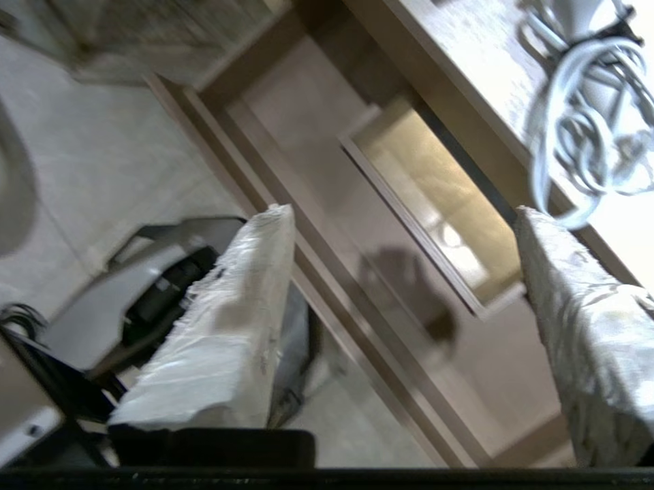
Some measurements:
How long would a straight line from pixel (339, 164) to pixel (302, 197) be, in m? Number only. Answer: 0.102
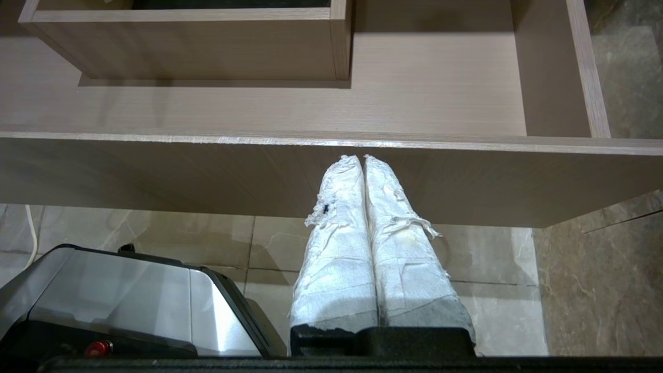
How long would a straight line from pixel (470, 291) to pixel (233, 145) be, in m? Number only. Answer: 0.514
